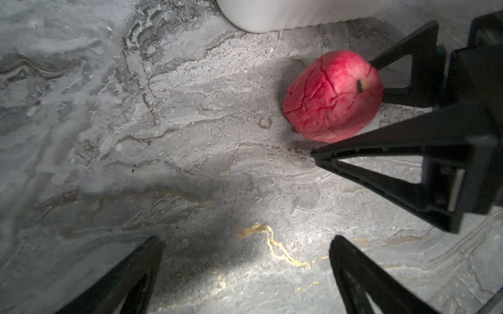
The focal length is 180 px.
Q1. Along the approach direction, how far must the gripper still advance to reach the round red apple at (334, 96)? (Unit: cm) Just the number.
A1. 6.6

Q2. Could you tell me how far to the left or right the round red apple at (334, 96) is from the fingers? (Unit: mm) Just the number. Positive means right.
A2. 62

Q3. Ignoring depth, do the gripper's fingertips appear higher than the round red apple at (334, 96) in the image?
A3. no

